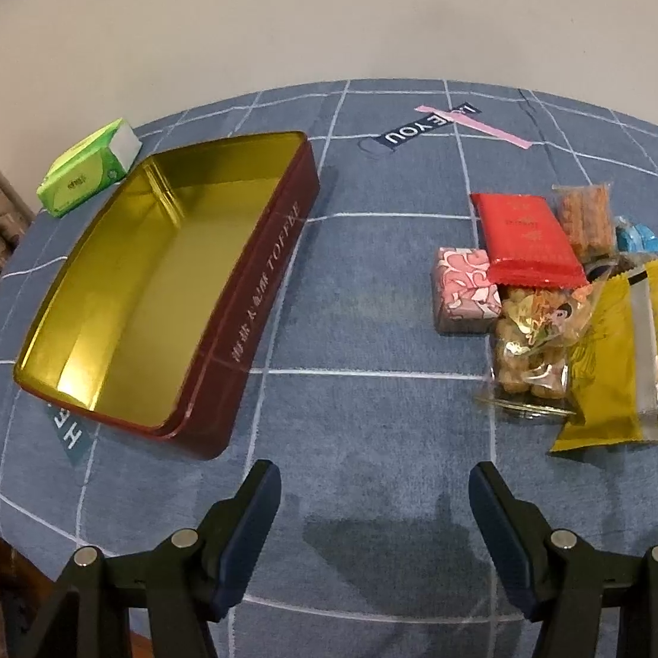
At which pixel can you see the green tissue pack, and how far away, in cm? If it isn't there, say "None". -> (89,172), 29.7 cm
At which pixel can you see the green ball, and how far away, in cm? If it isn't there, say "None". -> None
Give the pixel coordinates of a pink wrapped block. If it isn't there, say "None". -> (463,290)
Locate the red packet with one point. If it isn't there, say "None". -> (529,236)
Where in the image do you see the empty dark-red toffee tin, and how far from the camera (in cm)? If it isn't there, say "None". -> (261,290), 20.1 cm
